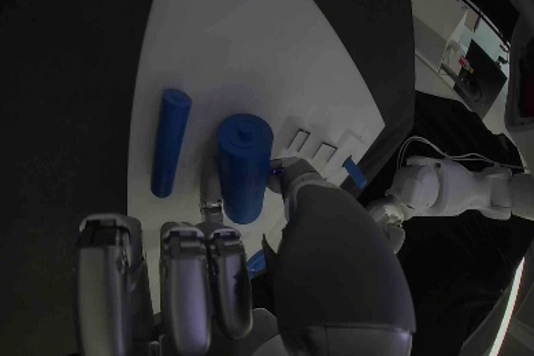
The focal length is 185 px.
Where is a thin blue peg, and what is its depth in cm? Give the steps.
Location: (171, 140)
Endpoints: (161, 198), (178, 91)
Apparent span = sqrt((178 - 161)**2 + (198 - 91)**2) = 108 px
Physical span ~ 4.9 cm
Distance = focal length * physical span / apparent span = 185 * 4.9 / 108 = 8.4 cm
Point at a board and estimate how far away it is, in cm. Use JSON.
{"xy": [245, 26], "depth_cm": 7.6}
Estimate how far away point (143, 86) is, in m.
0.07
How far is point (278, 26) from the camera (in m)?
0.08
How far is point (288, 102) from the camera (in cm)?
12.7
